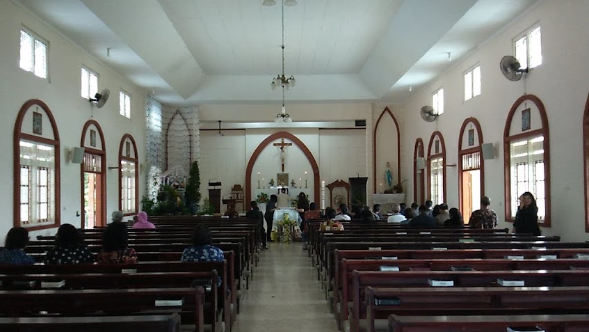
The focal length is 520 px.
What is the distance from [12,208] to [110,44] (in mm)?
3900

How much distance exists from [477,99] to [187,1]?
6401 mm

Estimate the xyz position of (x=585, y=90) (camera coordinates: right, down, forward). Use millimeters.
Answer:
(4076, -1049, 7395)

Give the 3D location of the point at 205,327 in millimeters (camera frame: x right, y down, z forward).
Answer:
(-660, 1195, 3821)

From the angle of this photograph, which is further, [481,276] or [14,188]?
[14,188]

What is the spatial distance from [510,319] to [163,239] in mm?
5818

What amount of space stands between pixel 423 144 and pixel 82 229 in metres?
9.84

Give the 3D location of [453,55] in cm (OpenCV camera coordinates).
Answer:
(351, -245, 1168)

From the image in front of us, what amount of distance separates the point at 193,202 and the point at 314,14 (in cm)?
757

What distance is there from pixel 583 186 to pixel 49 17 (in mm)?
8742

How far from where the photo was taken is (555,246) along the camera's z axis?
19.6ft

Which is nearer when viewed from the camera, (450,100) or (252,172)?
(450,100)

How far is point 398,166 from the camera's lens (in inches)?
699

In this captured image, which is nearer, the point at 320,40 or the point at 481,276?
the point at 481,276

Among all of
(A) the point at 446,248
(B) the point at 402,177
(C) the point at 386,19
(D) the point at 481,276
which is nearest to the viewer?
(D) the point at 481,276

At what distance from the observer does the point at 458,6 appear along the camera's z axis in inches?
342

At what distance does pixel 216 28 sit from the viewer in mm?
11678

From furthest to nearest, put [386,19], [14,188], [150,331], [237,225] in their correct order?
[386,19], [237,225], [14,188], [150,331]

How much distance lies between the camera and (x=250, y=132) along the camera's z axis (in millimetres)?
18898

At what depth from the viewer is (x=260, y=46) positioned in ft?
43.3

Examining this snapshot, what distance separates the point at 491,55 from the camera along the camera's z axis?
419 inches

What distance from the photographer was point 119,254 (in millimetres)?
4460

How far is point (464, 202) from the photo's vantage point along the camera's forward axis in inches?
488
